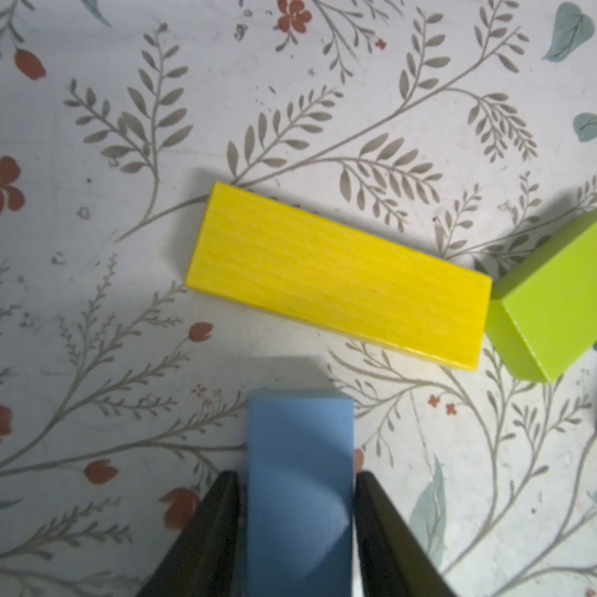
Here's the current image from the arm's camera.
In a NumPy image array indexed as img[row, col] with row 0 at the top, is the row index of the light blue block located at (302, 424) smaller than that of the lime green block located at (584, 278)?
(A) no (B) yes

A

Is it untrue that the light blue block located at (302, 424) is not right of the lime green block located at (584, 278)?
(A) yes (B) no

B

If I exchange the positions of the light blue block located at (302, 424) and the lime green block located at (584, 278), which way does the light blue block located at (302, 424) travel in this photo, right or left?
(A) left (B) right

B

